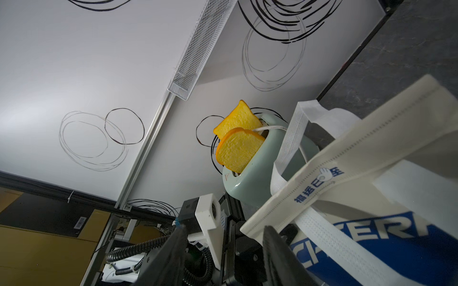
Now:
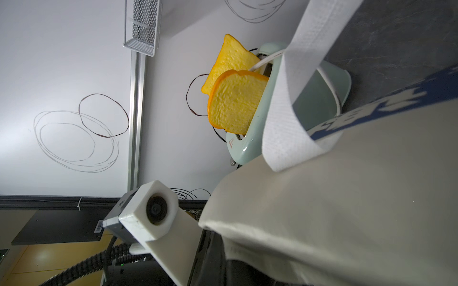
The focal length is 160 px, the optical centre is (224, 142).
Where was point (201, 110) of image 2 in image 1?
[206, 141]
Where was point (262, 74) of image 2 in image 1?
[260, 135]
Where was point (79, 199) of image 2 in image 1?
[71, 191]
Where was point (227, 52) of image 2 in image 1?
[239, 112]
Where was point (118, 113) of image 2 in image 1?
[138, 127]
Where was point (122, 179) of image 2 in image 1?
[117, 183]
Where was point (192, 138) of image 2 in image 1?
[192, 162]
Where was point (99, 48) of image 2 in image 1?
[142, 78]
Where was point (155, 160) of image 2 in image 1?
[154, 172]
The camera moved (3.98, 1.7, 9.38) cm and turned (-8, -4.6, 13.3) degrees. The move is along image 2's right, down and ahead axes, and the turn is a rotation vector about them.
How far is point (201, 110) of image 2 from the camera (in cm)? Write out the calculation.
In image 1: (206, 141)
Lens distortion: small
Without the rotation = (206, 141) rotated by (8, 4.6, -13.3) degrees = (216, 121)
Shift in x = 216 - 201 = 15 px
Pixels from centre = 216 - 224 = -8 px
Depth = (focal length × move right - pixels from centre × move ahead) / shift = (160 × 3.98 - (-8) × 9.38) / 15 = (636.8 - (-75.04)) / 15 = 711.84 / 15 = 47.5 cm
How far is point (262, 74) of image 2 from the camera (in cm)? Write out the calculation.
In image 1: (260, 135)
Lens distortion: small, but non-square pixels can throw off triangulation
Estimated depth ≈ 26.9 cm
